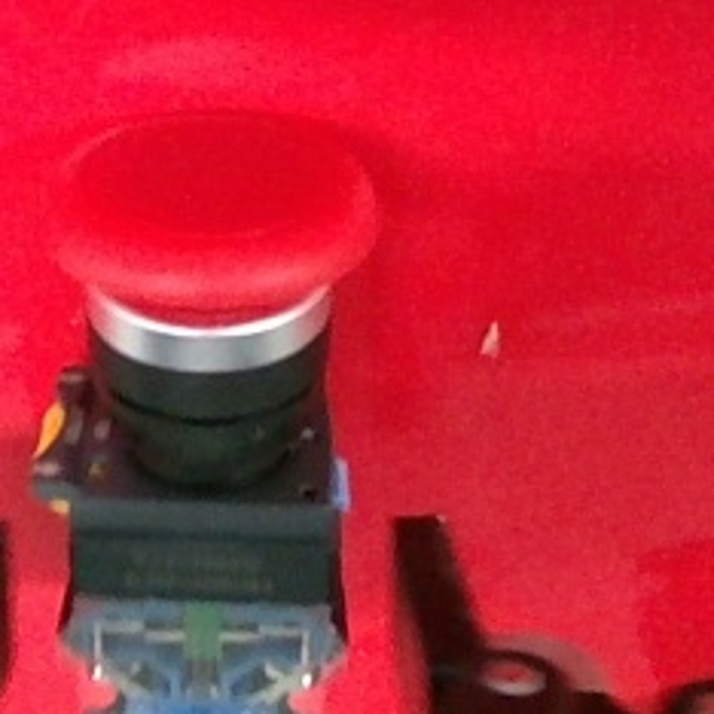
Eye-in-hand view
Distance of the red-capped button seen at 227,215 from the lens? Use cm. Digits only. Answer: 14.0
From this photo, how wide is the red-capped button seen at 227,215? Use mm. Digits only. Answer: 40
